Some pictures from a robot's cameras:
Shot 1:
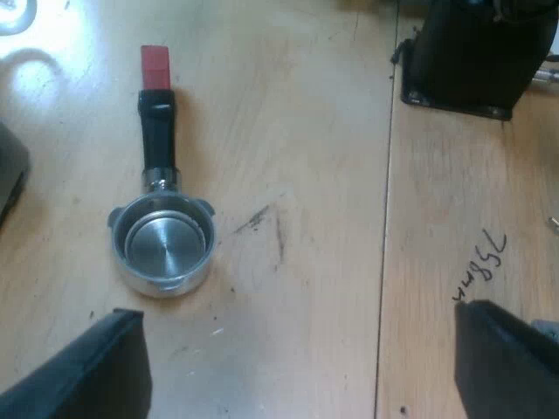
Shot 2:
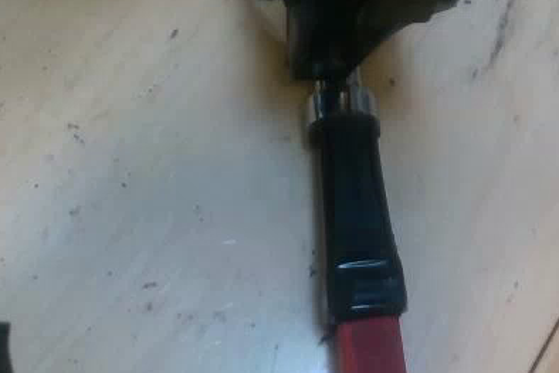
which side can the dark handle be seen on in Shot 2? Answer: right
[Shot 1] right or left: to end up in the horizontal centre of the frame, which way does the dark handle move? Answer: right
